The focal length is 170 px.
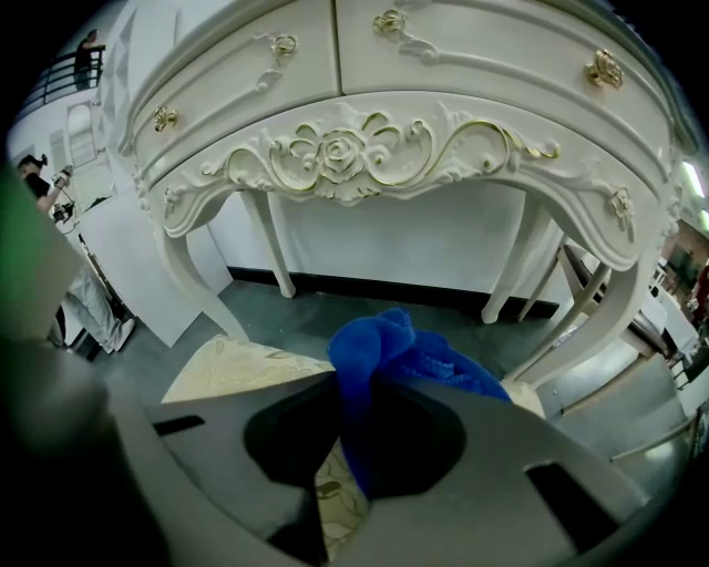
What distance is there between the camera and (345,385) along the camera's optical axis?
0.305 feet

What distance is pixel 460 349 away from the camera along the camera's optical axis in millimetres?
558

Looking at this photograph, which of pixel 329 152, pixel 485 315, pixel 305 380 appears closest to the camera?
pixel 305 380

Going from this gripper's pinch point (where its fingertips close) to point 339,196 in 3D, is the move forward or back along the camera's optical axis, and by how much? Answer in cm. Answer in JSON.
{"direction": "forward", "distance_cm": 2.5}

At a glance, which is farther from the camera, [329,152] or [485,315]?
[485,315]

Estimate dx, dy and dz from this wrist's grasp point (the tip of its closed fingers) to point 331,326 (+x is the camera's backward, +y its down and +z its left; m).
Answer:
(-0.578, 0.107, 0.105)

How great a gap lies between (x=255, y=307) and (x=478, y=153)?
960 millimetres

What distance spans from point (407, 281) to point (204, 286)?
27.82 inches

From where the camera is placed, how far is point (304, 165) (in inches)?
4.60

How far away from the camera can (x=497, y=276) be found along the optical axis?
1.827ft

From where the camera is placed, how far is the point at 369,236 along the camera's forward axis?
0.605m

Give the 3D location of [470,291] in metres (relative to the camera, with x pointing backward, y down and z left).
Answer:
(-0.634, 0.016, -0.474)

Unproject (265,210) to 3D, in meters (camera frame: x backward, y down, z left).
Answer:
(-0.538, -0.284, 0.344)

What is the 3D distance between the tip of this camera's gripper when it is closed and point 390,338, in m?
0.035

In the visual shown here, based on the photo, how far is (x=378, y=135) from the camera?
9.4 cm

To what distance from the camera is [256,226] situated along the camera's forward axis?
1.816ft

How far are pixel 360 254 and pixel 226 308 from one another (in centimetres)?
51.2

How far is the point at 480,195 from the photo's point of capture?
41.2cm

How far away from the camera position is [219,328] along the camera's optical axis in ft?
2.240

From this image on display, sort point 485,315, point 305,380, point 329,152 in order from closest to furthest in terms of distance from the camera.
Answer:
1. point 305,380
2. point 329,152
3. point 485,315

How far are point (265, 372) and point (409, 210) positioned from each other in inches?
22.21

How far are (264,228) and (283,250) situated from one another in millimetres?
193

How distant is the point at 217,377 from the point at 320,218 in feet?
1.975

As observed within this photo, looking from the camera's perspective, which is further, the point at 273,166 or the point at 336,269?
the point at 336,269

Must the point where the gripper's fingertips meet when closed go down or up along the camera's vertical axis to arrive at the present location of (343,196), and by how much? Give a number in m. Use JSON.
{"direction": "up", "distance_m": 0.130}

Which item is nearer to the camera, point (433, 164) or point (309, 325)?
point (433, 164)

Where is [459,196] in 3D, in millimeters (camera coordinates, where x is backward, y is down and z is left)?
(-436, -284, -312)
